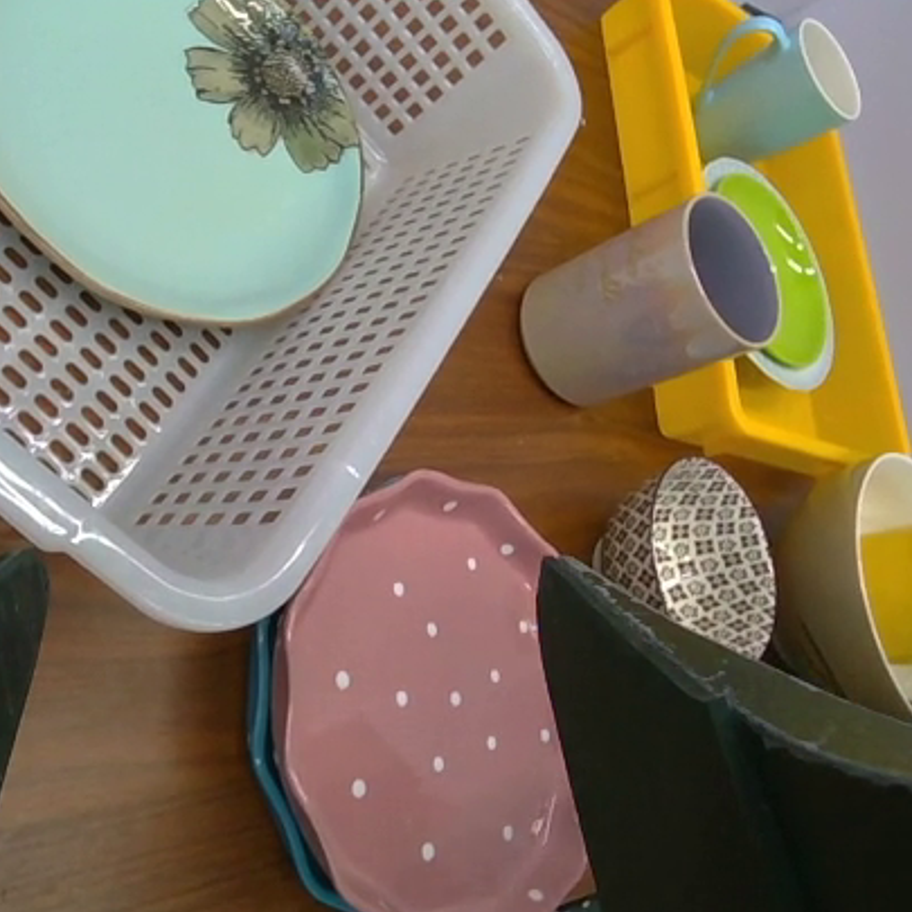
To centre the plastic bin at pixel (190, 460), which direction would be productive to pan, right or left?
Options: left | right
left

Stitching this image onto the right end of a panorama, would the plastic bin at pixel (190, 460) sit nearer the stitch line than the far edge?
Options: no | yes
yes

